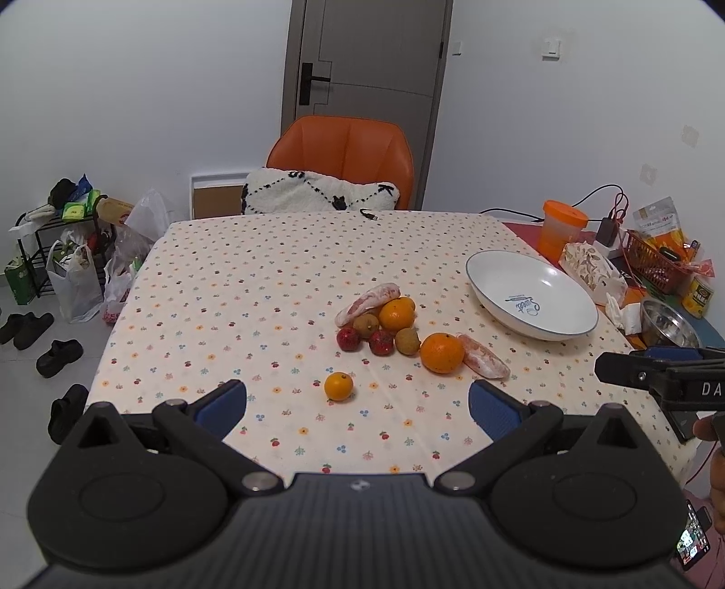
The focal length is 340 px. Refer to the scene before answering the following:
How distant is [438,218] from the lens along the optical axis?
27.80 inches

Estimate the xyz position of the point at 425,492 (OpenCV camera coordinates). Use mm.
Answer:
(12, 36, 56)

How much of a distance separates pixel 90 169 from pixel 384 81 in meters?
1.698

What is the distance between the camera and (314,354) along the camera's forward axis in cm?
33.5

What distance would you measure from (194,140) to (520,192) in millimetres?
1595

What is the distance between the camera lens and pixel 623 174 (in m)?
0.755

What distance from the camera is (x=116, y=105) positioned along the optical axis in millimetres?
1171

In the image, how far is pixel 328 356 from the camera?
1.096ft

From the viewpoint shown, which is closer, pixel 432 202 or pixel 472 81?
pixel 472 81

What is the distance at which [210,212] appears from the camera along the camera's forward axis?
5.263 ft

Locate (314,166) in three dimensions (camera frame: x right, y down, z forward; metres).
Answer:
(-0.150, -0.448, 1.045)

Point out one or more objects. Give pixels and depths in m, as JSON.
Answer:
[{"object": "table", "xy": [227, 281], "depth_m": 0.423}, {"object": "fruits", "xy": [396, 315], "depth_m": 0.356}, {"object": "tiny orange", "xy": [339, 385], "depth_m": 0.282}]

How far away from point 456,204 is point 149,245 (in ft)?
5.275

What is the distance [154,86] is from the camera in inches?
47.30

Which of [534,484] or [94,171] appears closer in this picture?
[534,484]

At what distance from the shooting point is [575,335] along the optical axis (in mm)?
339

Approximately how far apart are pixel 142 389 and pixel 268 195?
786 millimetres

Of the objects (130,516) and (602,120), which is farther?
(602,120)
